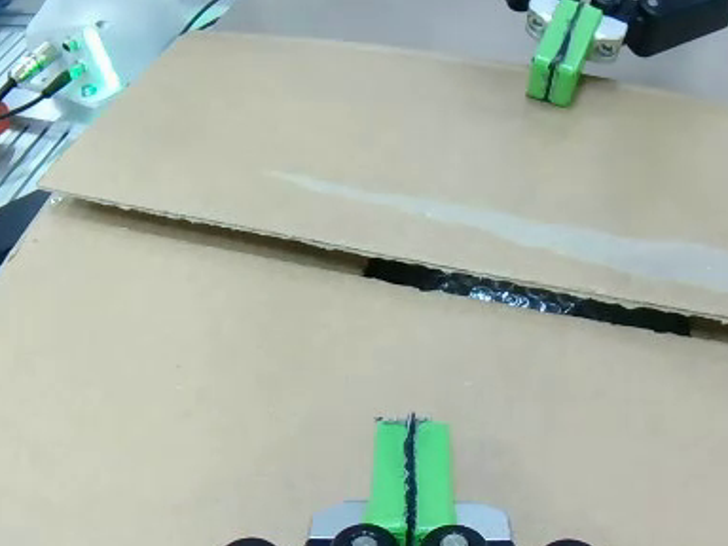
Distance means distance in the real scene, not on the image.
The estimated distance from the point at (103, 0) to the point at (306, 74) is 43.3 cm.
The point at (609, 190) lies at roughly 22.3 cm from the camera.
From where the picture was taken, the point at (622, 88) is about 26.2 cm away.
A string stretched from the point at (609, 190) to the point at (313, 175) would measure 10.1 cm.
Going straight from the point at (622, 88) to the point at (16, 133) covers 63.3 cm.
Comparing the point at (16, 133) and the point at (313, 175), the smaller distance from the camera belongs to the point at (313, 175).
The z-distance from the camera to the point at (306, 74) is 27.4 cm.
